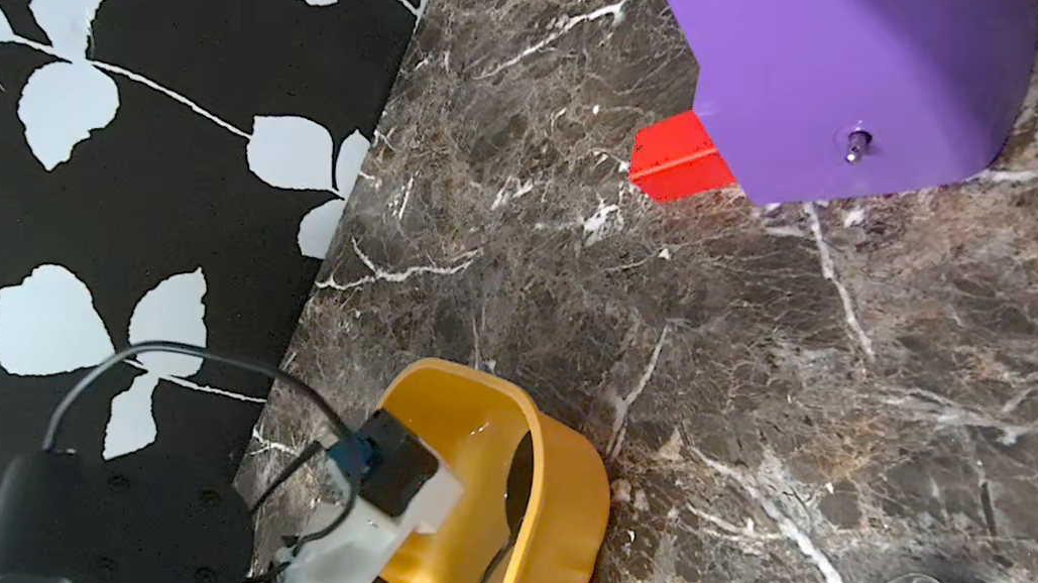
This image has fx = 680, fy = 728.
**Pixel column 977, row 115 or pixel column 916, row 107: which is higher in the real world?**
pixel column 916, row 107

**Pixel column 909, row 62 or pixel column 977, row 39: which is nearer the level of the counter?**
pixel column 977, row 39

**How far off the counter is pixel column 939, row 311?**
0.0 cm

